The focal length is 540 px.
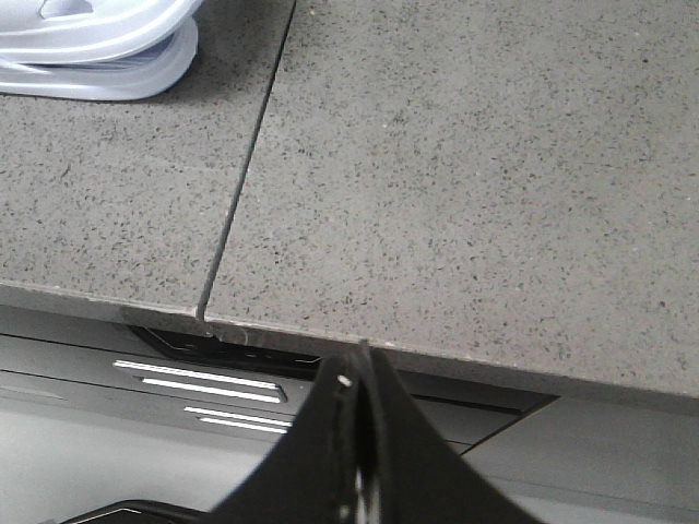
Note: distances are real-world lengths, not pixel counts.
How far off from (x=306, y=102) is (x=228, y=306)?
0.462ft

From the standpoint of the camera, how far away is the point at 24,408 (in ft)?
3.347

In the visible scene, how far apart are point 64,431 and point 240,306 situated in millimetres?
913

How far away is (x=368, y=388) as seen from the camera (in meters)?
0.096

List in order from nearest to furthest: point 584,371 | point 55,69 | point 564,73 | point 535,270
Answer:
point 584,371
point 535,270
point 55,69
point 564,73

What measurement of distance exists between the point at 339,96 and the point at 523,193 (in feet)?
0.421

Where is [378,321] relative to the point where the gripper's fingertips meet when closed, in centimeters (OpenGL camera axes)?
(1.3, -0.5, -15.7)

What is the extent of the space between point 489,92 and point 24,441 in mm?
1048

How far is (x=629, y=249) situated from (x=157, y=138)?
27.7cm

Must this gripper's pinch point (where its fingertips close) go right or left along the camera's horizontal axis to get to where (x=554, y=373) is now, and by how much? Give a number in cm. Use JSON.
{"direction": "right", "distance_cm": 9.8}

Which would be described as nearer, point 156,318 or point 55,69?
point 156,318

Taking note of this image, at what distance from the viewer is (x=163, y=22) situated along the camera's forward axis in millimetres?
278

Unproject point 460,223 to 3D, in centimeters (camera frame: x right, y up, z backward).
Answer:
(6.3, 1.4, -29.9)

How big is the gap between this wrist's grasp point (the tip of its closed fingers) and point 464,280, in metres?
0.178

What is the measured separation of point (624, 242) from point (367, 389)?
0.811 ft

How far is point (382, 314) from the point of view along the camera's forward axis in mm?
275

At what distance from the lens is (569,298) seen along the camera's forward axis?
27.8 cm

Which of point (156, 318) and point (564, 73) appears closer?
point (156, 318)

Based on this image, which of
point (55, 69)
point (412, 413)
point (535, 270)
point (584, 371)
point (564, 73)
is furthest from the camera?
point (564, 73)

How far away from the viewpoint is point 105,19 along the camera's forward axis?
28.0 centimetres

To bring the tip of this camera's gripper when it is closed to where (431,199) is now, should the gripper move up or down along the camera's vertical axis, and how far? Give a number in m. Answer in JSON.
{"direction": "up", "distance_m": 0.060}

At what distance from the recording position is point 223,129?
33.0 centimetres

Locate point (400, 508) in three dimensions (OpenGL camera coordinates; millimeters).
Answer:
(6, -30, -63)

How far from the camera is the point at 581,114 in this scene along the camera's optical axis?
33.3cm

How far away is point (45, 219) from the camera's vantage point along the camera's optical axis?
30.2cm

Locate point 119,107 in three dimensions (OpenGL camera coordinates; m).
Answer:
(-0.141, 0.088, -0.338)

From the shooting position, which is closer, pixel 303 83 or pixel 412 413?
pixel 412 413
